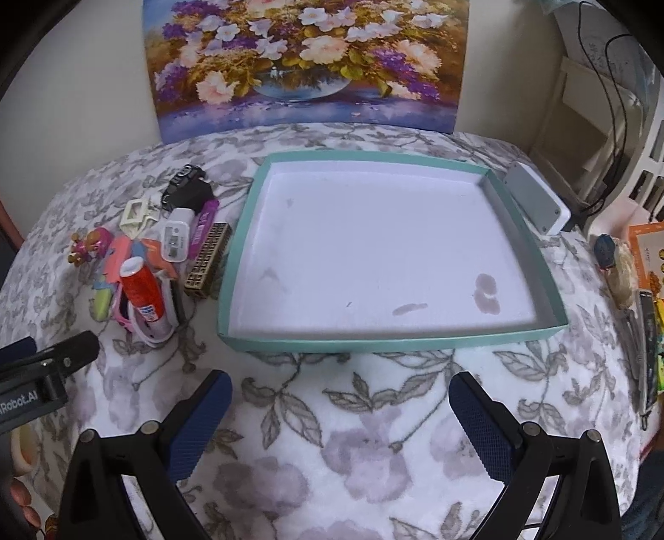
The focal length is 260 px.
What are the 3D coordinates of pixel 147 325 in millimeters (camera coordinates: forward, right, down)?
(173, -154, 42)

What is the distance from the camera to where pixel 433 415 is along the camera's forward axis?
0.154 meters

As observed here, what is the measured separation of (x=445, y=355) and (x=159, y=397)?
9.23 inches

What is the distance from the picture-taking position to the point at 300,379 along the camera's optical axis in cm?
17.4

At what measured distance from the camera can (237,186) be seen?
312 millimetres

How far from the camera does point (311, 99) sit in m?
0.394

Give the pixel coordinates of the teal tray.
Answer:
(393, 338)

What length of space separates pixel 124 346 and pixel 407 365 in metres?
0.257

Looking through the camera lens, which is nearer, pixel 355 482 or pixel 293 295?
pixel 355 482

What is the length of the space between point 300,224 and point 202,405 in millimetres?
208

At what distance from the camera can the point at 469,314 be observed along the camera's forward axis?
200 mm

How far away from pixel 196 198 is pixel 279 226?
11.4 cm

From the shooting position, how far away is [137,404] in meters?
0.153

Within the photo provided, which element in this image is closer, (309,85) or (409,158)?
(409,158)

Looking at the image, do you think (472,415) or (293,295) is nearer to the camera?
(472,415)

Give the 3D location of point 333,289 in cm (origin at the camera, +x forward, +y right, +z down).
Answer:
(21.6, 0.2, 1.6)

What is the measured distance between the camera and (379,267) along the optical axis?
0.228 m

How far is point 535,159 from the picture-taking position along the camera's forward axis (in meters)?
0.455

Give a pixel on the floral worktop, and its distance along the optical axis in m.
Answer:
(367, 455), 0.140 m
